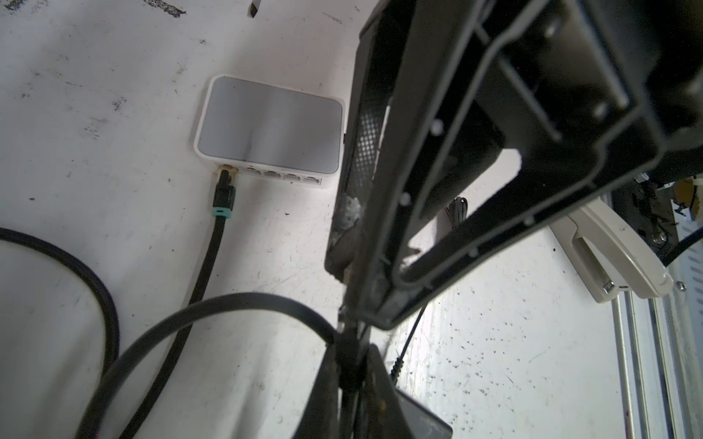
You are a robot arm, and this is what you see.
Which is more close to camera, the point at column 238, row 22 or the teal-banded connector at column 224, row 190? The teal-banded connector at column 224, row 190.
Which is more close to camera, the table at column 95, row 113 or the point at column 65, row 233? The point at column 65, row 233.
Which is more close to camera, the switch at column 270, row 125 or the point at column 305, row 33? The switch at column 270, row 125.
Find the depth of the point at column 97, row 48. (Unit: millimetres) 195 millimetres.
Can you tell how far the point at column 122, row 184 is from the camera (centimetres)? 17.2 centimetres.
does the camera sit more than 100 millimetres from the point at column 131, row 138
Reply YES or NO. YES.
